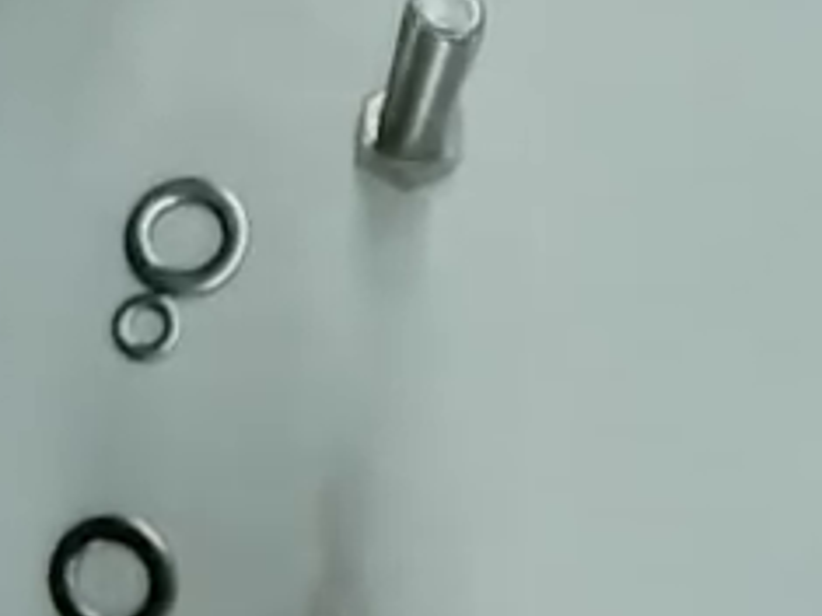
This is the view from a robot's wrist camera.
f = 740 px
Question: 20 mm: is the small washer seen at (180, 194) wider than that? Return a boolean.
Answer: True

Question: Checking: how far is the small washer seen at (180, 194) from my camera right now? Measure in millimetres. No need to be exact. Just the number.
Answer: 209

